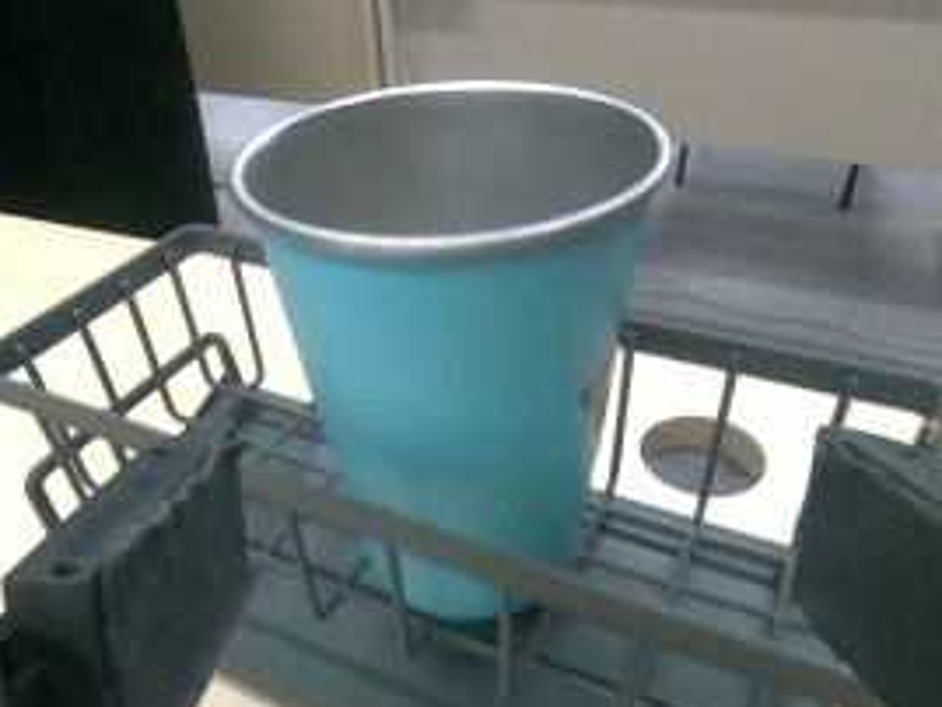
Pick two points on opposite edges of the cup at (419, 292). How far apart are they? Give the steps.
Actual size ≈ 6.7 cm
Edge pixels: (266, 256), (613, 338)
Size in pixels = √((613 - 266)² + (338 - 256)²) = 357 px
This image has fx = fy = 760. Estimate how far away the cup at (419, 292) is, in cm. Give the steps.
Depth = focal length · actual size / size in pixels = 760 · 6.7 / 357 = 14.3 cm
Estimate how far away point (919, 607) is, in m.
0.076
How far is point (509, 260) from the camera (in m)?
0.121
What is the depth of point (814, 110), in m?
1.321
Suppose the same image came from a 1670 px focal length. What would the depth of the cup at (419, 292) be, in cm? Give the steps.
Depth = focal length · actual size / size in pixels = 1670 · 6.7 / 357 = 31.3 cm
